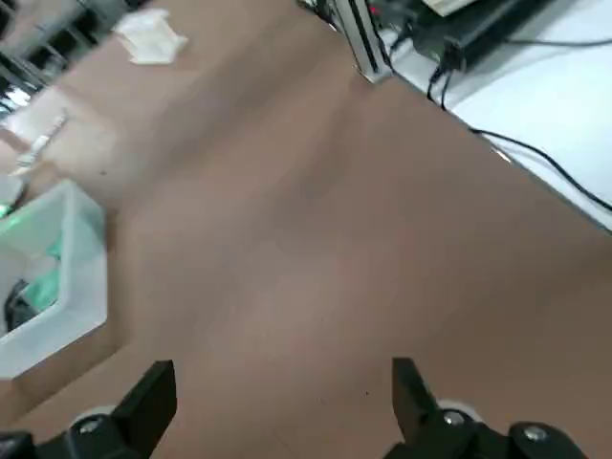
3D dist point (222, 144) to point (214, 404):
19.3 inches
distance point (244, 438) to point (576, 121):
22.0 inches
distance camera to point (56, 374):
25.0 inches
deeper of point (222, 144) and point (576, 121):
Point (222, 144)
